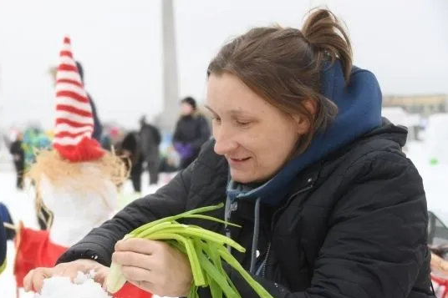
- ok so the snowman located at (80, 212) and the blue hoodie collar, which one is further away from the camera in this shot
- the snowman
